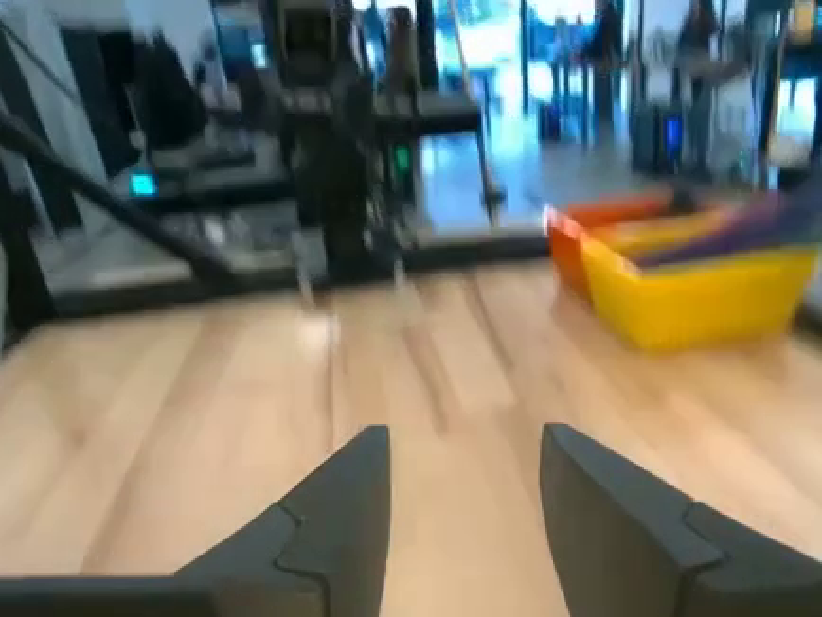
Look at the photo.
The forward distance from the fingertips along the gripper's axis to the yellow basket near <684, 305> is 0.348 metres.
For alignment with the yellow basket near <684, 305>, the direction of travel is right.
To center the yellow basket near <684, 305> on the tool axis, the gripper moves 0.195 metres to the right and 0.079 metres down.
